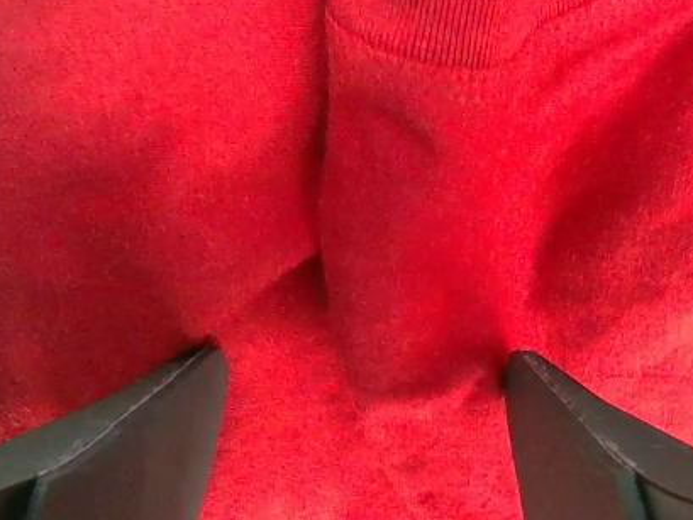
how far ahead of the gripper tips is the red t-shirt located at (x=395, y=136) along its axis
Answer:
0.008 metres
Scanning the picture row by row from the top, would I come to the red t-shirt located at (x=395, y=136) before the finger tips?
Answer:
yes
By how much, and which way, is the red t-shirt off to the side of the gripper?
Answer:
0.007 metres right
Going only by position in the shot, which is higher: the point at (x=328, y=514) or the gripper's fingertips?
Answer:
the gripper's fingertips
